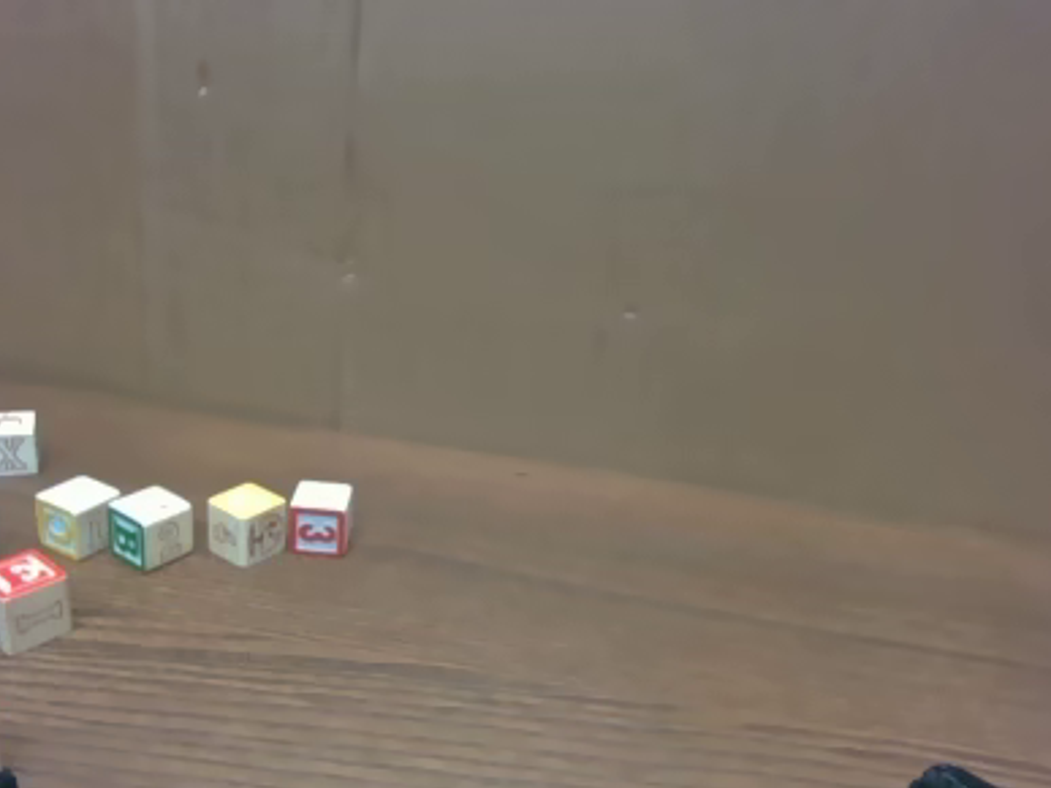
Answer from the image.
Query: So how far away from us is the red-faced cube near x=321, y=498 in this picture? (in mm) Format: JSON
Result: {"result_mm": 478}
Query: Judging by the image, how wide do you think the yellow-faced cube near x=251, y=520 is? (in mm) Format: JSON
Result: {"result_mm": 39}
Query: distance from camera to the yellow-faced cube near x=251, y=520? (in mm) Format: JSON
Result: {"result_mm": 455}
